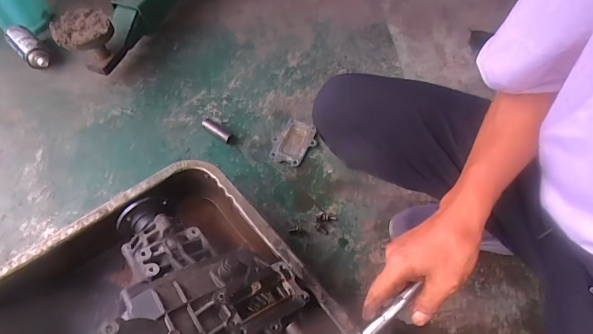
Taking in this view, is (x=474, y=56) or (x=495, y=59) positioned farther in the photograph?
(x=474, y=56)

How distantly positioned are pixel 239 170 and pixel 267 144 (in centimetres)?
9.0

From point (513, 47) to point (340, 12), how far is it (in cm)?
91.2

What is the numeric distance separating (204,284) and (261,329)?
0.337ft

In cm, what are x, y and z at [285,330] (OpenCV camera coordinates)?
(-1.5, 21.7, 49.2)

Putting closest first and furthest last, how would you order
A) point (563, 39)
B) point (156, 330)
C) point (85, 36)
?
point (563, 39) → point (156, 330) → point (85, 36)

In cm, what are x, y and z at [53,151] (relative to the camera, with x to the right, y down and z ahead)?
(-54.8, -3.6, 83.5)

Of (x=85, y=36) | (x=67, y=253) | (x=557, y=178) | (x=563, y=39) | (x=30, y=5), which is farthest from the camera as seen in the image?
(x=30, y=5)

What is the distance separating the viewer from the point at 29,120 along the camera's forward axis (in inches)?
33.80

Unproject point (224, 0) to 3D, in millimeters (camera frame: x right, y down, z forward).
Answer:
(-204, -469, 1048)

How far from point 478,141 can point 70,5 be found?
121.3cm

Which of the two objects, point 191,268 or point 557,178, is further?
point 191,268

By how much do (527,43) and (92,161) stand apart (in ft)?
2.737

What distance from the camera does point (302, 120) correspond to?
0.889 meters

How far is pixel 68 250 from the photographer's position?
60.7 cm

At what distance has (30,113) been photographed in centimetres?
86.3

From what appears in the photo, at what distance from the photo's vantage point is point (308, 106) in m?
0.910

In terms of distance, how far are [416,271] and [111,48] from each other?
2.881 ft

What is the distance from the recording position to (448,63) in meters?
1.023

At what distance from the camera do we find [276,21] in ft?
3.486

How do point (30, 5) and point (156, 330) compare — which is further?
point (30, 5)

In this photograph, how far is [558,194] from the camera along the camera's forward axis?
13.54 inches

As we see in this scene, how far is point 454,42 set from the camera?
41.75 inches
